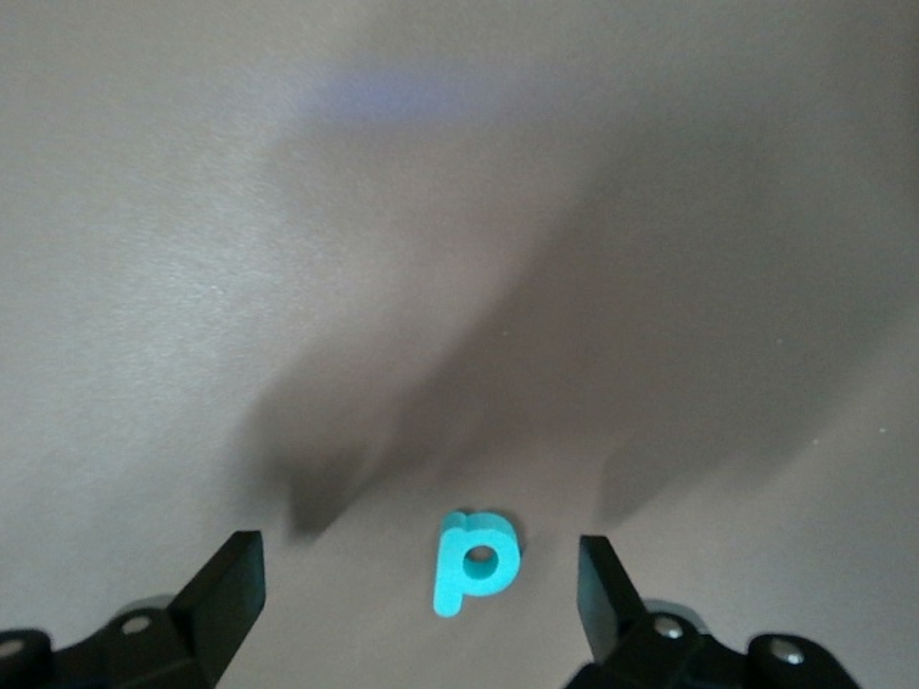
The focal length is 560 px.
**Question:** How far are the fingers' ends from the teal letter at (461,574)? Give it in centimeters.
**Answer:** 1.3 centimetres.

